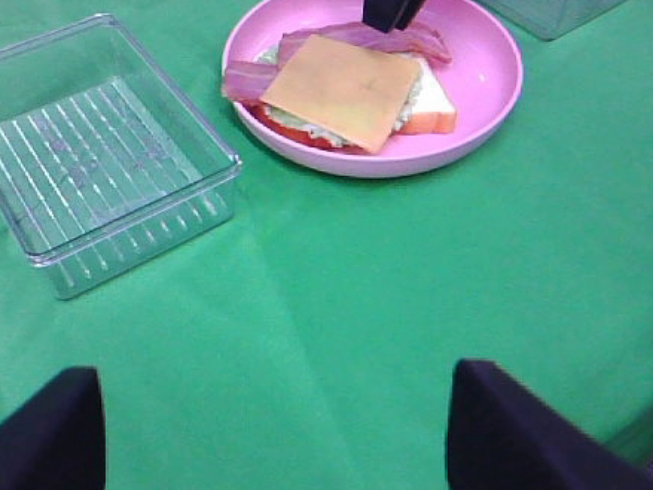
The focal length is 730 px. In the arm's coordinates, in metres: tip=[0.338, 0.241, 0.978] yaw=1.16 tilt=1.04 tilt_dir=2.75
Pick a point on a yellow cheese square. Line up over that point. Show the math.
Yellow cheese square: at (350, 90)
Going straight down, the gripper lands: below the image
Gap right in the image ≈ 0.051 m
Gap up in the image ≈ 0.330 m
Image right, in the arm's axes = (cos(yaw), sin(yaw)) = (cos(1.16), sin(1.16)) = (0.399, 0.917)
Image up, in the arm's axes = (-sin(yaw), cos(yaw)) = (-0.917, 0.399)
Move = gap right × image right + gap up × image up = 0.051 × (0.399, 0.917) + 0.330 × (-0.917, 0.399) = (-0.282, 0.178) m
New position = tip + move = (0.338, 0.241) + (-0.282, 0.178) = (0.056, 0.419) m
Distance to move = √((-0.282)² + 0.178²) = 0.333 m
Already lined up (within 0.02 m)? 0.333 ≥ 0.02, so no
